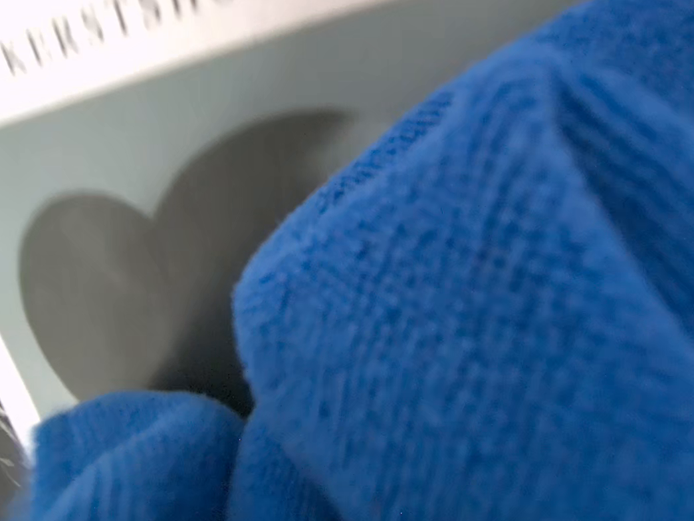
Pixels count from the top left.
range the spot at <48, 121> to the cover at <90, 157> (centimeters) = 1.2
measured depth of the cover at <90, 157> (centimeters) = 10.5
distance the spot at <204, 100> to the spot at <311, 10> (centimeters) = 2.8
